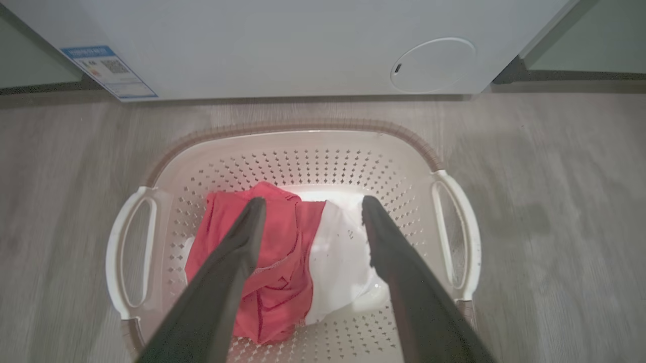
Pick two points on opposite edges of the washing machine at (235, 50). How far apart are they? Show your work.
Real size ~ 63.8 cm
Edges: (58, 50), (530, 50)
Size in pixels = 530 - 58 = 472 px
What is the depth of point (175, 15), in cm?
26.2
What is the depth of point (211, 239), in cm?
29.3
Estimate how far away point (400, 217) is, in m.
0.308
